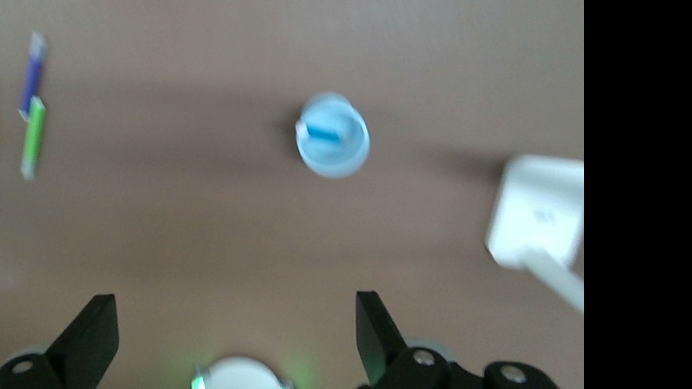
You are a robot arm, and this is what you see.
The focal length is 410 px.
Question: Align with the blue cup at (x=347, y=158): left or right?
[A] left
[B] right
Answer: [B]

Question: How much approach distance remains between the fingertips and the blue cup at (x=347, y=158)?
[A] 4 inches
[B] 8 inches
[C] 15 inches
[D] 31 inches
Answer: [C]

